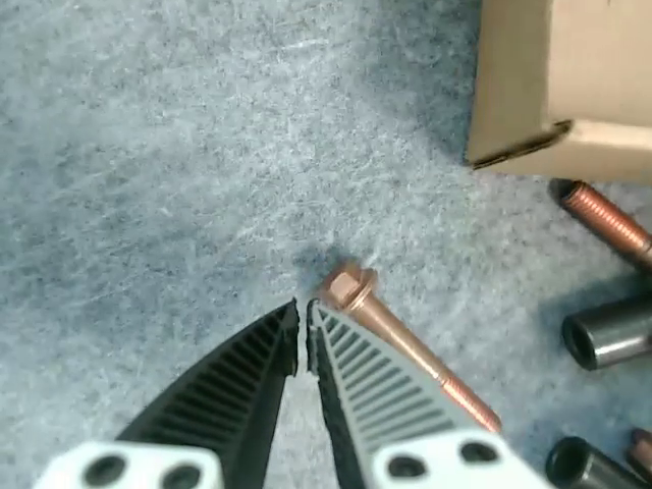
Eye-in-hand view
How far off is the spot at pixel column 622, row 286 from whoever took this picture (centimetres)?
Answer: It's about 15.3 centimetres away.
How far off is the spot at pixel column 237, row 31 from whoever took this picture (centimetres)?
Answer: It's about 14.7 centimetres away.
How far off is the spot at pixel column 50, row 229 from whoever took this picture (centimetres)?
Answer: It's about 14.7 centimetres away.
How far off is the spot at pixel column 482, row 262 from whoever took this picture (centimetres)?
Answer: It's about 15.1 centimetres away.
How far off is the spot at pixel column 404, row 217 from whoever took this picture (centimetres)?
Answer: It's about 15.0 centimetres away.
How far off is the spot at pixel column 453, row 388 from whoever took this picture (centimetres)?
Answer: It's about 14.7 centimetres away.
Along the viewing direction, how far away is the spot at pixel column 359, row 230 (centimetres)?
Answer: I'd say 15.0 centimetres.
